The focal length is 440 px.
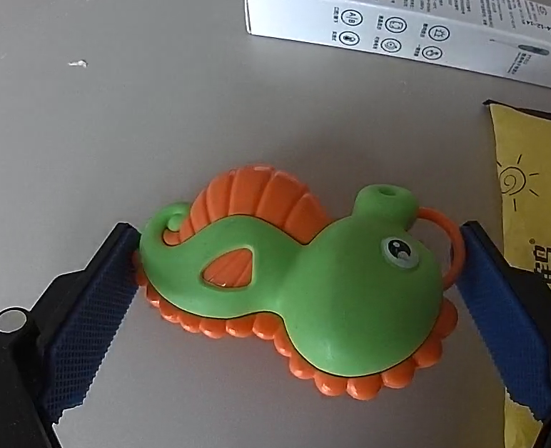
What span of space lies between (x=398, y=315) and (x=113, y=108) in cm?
12.7

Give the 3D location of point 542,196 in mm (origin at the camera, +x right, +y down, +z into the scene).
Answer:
(84, -5, 122)

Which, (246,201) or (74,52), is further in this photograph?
(74,52)

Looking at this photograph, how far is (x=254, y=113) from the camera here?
153mm

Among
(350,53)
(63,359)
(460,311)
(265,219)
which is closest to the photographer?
(63,359)

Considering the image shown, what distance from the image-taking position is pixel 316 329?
87 mm

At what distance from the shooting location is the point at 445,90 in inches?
6.10

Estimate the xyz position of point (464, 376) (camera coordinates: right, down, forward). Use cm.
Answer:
(5.4, 4.7, 11.7)

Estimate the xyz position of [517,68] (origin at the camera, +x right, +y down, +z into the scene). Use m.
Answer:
(0.097, -0.058, 0.148)

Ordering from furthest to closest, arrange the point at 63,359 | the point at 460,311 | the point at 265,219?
1. the point at 460,311
2. the point at 265,219
3. the point at 63,359

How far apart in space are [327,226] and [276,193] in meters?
0.014

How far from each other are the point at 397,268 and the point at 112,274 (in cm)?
6.5

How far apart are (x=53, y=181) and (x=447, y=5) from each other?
158 millimetres

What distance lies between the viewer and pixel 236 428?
11.5 cm

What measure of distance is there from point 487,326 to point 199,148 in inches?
4.18

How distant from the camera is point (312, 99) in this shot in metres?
0.155

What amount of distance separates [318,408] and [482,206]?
0.083 m

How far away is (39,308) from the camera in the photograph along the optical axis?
83 mm

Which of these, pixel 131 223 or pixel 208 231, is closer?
pixel 208 231

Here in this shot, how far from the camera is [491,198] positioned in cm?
13.7

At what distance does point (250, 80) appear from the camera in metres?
0.159

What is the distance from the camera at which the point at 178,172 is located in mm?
145
